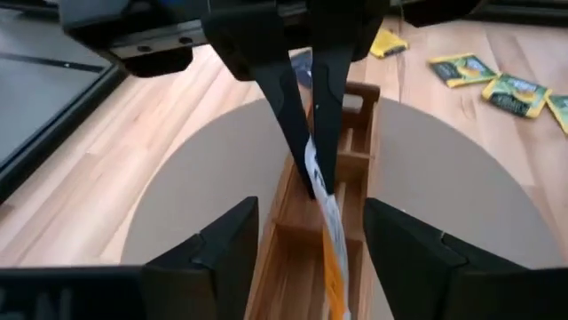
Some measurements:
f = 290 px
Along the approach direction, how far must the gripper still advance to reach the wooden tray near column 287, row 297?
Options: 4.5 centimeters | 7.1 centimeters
7.1 centimeters
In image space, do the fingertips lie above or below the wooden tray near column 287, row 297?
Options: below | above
above
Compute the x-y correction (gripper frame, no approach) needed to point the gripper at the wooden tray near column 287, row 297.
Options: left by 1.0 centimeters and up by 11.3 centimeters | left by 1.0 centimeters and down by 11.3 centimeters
left by 1.0 centimeters and down by 11.3 centimeters
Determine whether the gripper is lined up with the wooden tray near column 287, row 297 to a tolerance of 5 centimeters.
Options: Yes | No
No
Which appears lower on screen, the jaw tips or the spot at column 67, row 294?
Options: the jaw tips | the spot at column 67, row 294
the spot at column 67, row 294
